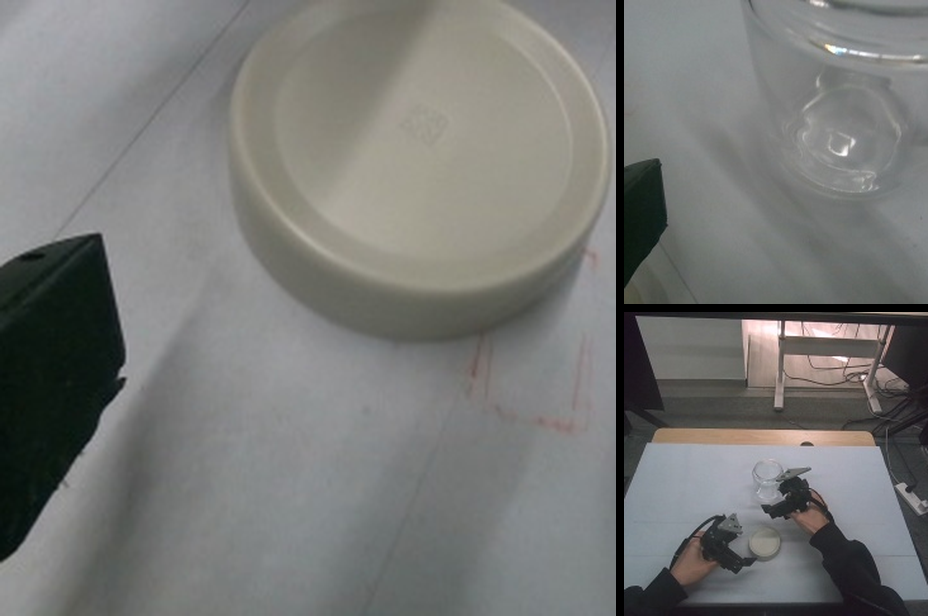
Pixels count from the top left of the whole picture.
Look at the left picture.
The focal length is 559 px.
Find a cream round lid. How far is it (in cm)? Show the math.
Pixel: (420, 160)
Endpoints: (232, 170), (609, 170)
Span in pixels = 609 - 232 = 377 px
Physical span: about 7.9 cm
Depth = focal length * physical span / span in pixels = 559 * 7.9 / 377 = 11.7 cm
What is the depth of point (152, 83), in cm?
13.7
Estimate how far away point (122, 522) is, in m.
0.10
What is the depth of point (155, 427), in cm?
10.8
